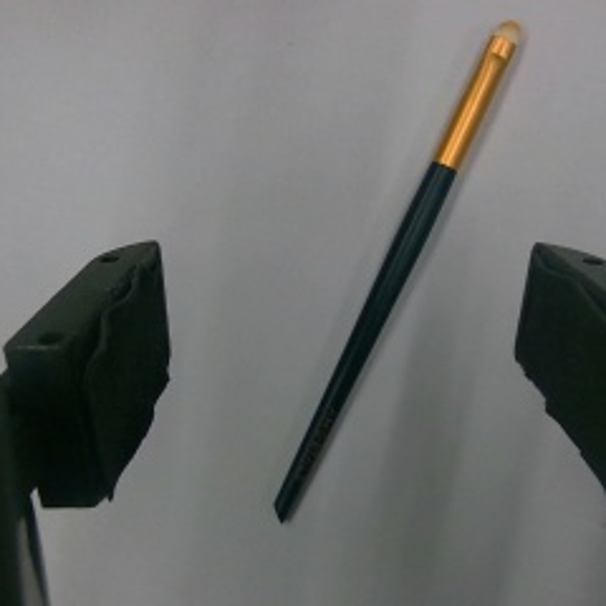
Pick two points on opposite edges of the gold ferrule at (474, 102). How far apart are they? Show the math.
Physical size ≈ 3.7 cm
Opposite edges: (444, 166), (505, 38)
Apparent size = √((505 − 444)² + (166 − 38)²) = 142 px
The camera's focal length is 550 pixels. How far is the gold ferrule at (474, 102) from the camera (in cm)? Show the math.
Distance from the camera = focal length × physical size / apparent size = 550 × 3.7 / 142 = 14.3 cm
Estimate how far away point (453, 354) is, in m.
0.151
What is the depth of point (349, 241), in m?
0.157
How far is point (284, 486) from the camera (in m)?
0.162
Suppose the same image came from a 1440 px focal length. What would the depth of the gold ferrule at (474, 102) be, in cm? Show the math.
Distance from the camera = focal length × physical size / apparent size = 1440 × 3.7 / 142 = 37.5 cm
